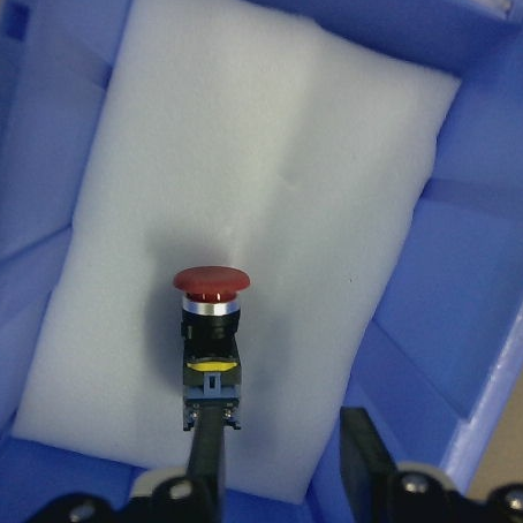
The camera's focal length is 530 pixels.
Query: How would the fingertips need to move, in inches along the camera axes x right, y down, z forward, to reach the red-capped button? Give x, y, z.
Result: (-1.2, -1.6, 4.3)
